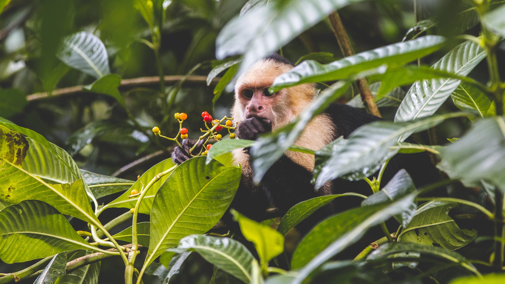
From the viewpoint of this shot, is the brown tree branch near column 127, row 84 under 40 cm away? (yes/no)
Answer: no
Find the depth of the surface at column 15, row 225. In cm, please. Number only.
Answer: 39.3
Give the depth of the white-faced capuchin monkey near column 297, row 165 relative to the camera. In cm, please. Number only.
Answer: 53.4
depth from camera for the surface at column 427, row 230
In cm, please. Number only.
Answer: 43.2
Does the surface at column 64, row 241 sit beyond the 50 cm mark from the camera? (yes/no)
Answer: no
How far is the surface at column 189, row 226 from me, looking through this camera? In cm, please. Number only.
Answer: 39.9
